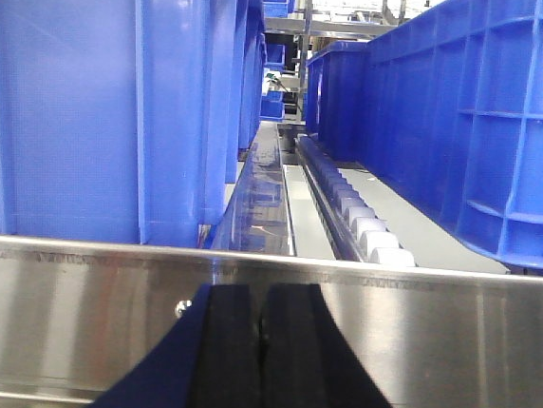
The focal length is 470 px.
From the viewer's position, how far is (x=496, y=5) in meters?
0.250

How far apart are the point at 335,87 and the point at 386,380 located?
0.457 metres

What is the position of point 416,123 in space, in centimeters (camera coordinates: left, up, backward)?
(-12.6, 7.1, -41.5)

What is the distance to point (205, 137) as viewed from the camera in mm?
253

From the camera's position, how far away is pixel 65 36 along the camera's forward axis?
0.643 ft

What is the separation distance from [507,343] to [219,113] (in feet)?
0.628

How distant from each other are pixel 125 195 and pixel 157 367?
155 millimetres

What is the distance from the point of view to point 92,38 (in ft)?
0.649

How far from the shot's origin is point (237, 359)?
0.082 metres

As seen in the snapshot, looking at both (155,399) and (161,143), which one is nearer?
(155,399)

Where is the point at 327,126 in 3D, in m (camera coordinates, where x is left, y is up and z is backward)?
(-0.081, 0.113, -0.685)

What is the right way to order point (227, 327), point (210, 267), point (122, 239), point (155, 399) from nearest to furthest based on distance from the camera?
point (155, 399)
point (227, 327)
point (210, 267)
point (122, 239)

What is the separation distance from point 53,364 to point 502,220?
0.780 feet

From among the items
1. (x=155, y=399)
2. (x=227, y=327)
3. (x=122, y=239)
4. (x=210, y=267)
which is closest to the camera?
(x=155, y=399)

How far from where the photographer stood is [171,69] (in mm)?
219

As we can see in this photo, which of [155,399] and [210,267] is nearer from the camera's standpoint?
[155,399]

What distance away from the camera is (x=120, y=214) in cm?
22.3

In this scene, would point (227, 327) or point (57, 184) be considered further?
point (57, 184)

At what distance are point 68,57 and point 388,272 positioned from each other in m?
0.167

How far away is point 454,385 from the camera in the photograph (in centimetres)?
22.1

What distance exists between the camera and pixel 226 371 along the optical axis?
79 mm

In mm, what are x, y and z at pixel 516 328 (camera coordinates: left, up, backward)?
(-106, -54, -213)
